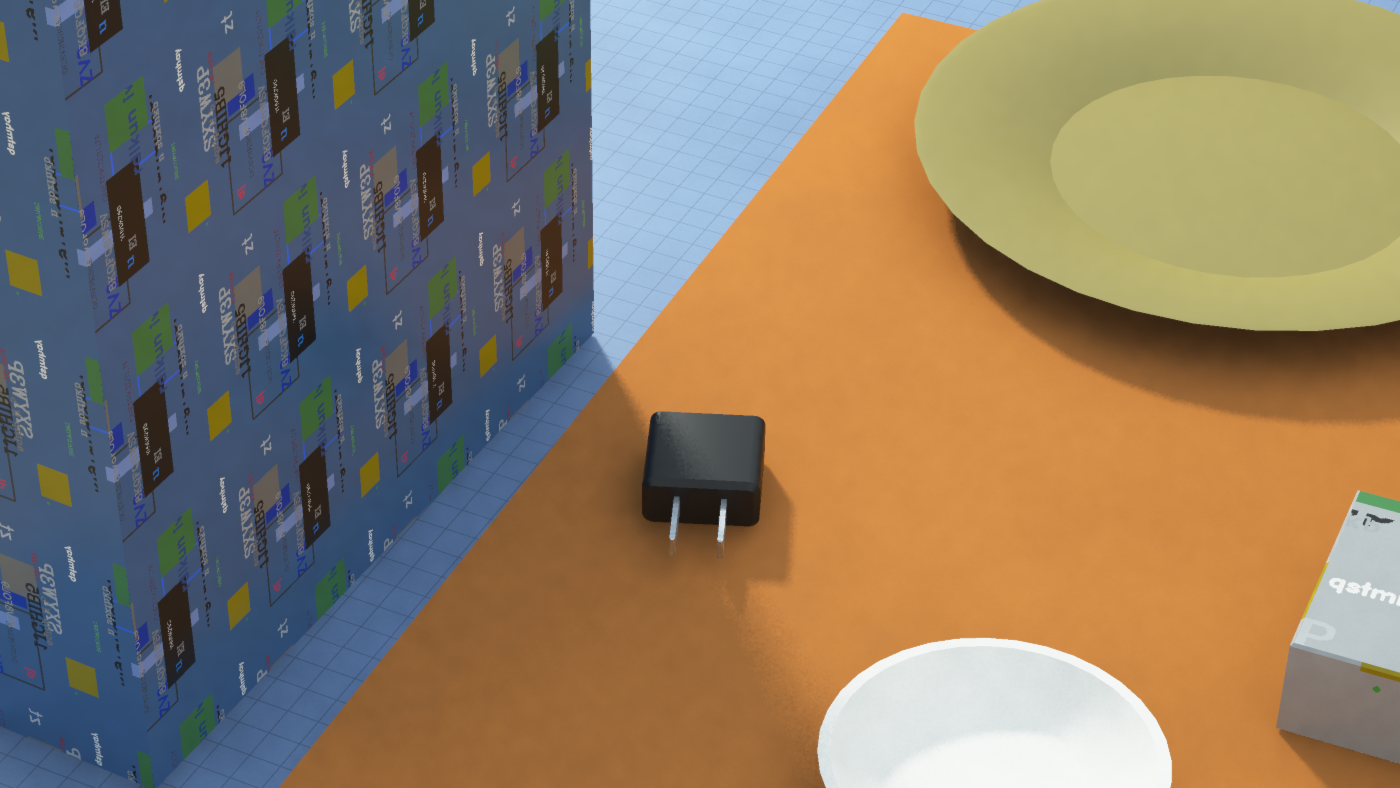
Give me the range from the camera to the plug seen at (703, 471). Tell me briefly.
About 84.9 cm.

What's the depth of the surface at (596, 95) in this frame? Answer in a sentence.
The surface at (596, 95) sits about 103.0 cm away.

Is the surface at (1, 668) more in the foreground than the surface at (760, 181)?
yes

